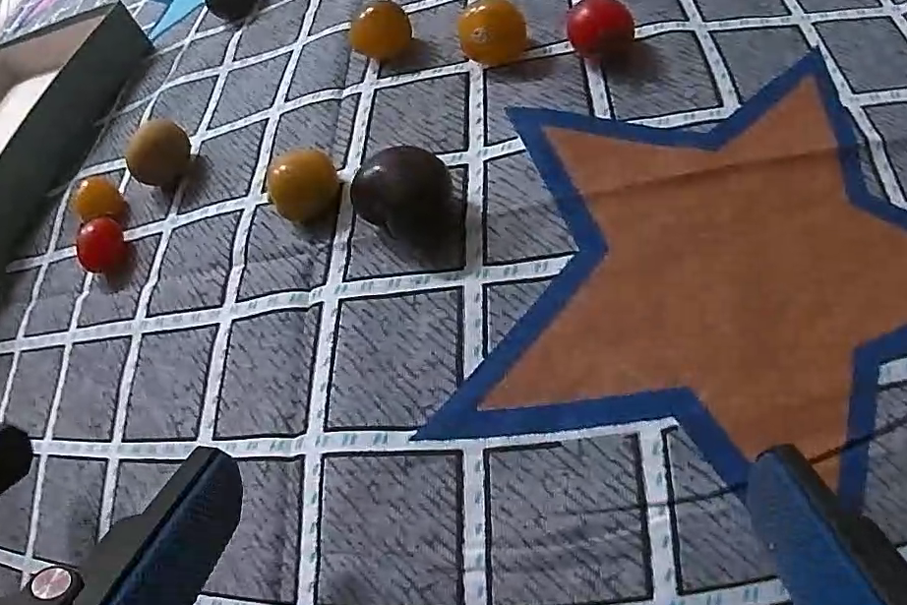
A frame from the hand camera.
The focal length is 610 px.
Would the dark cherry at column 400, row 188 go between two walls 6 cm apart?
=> yes
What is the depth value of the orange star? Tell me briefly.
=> Somewhere near 13.9 cm.
